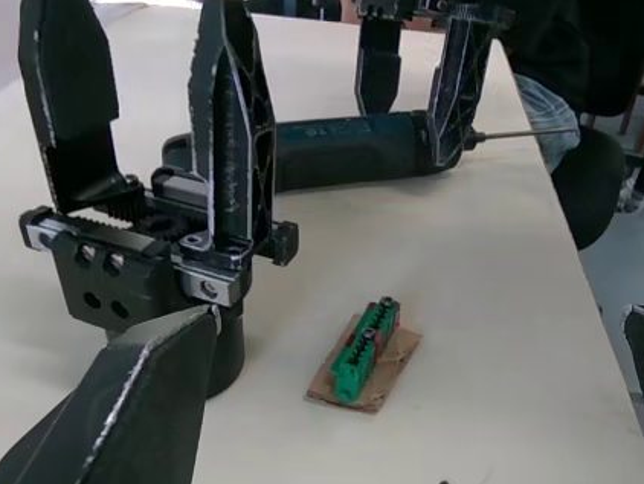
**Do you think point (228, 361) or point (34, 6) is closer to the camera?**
point (34, 6)

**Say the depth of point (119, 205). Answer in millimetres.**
211

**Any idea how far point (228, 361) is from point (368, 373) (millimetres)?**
51

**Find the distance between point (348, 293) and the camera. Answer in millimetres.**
273

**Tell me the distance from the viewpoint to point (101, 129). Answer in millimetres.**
199

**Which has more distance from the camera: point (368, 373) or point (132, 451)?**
point (368, 373)

